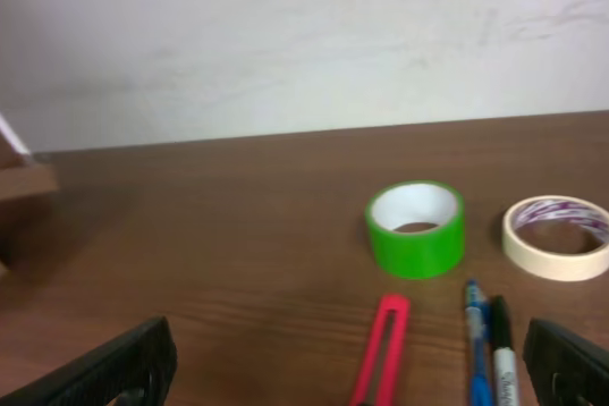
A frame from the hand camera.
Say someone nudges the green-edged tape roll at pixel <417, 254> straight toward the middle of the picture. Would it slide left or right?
left
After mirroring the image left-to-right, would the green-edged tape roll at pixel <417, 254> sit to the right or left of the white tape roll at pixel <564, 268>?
right
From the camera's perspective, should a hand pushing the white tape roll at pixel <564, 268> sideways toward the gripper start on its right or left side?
right
